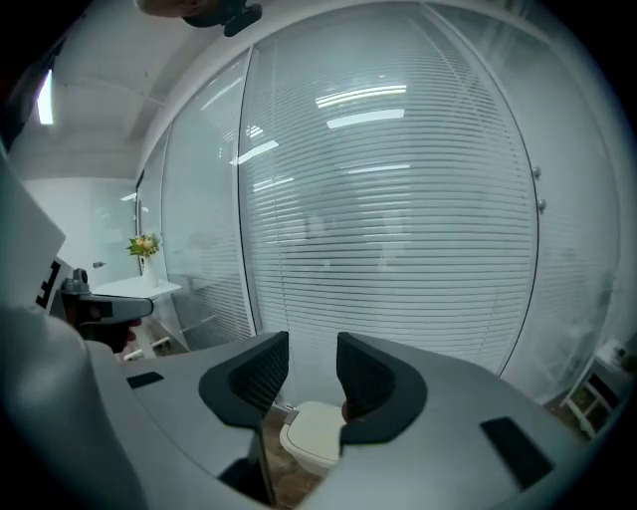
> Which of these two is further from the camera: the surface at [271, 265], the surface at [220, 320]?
surface at [220, 320]
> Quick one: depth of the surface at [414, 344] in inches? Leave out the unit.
14.2
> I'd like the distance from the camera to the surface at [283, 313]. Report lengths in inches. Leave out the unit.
20.6
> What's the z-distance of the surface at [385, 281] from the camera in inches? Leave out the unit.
14.4
